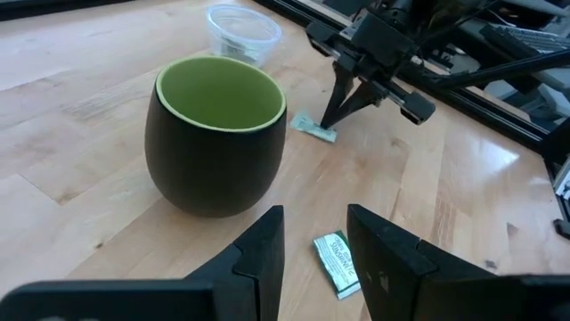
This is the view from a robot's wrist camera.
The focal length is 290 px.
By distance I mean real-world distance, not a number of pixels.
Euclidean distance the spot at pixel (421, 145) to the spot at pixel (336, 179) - 18.0 centimeters
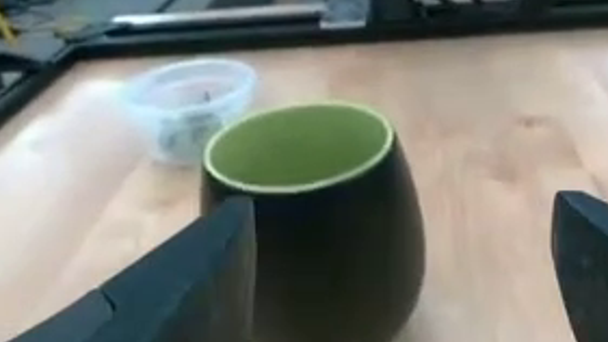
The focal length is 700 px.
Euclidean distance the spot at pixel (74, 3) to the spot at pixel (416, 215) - 375.3 centimeters
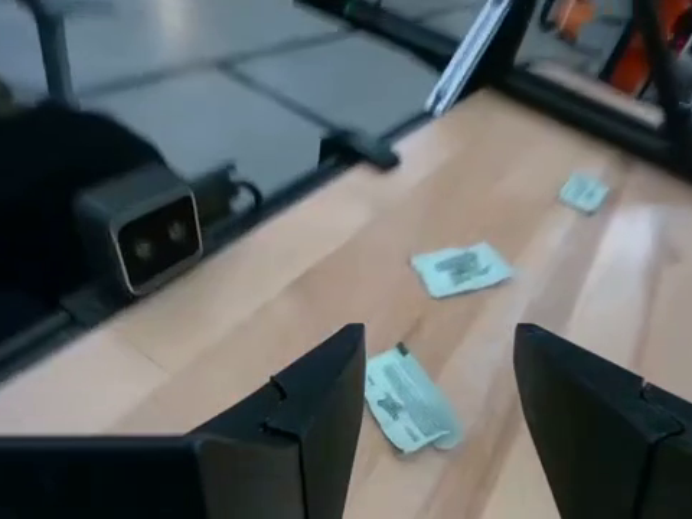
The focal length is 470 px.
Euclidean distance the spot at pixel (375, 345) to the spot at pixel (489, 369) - 6.0 centimeters
